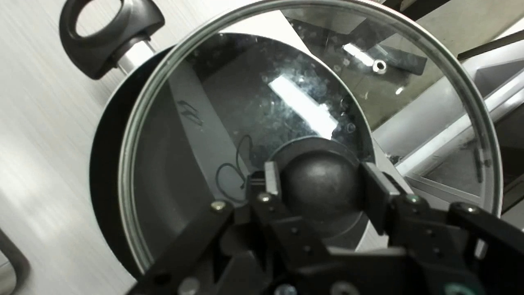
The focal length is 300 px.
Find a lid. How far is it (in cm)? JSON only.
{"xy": [303, 106], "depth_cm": 20.6}
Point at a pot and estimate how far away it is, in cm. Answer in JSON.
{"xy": [107, 164], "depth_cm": 26.3}
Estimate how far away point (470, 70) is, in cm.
119.0
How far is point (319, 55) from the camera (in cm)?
21.2
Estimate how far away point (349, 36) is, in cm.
21.0
